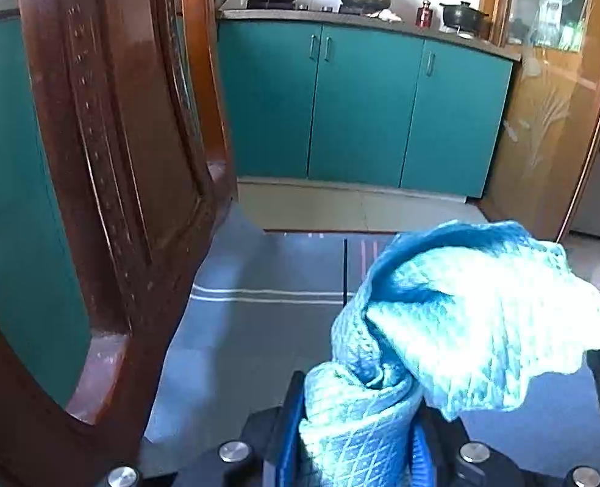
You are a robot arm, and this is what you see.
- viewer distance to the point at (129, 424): 168 mm.
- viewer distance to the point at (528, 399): 249 mm.
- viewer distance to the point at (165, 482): 67 mm.
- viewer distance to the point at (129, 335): 189 mm.
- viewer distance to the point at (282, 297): 371 mm.
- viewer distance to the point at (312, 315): 349 mm.
